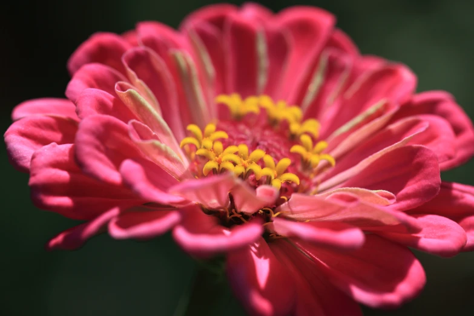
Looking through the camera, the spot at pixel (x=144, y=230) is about 9.6 centimeters away.
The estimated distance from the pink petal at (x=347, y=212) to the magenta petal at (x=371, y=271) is 0.9 centimeters.
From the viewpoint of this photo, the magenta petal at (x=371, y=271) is 10.8 centimeters away.
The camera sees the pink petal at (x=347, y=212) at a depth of 10.7 centimeters.
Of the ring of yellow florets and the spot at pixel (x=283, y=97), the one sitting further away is the spot at pixel (x=283, y=97).
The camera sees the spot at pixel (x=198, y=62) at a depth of 14.3 centimeters.
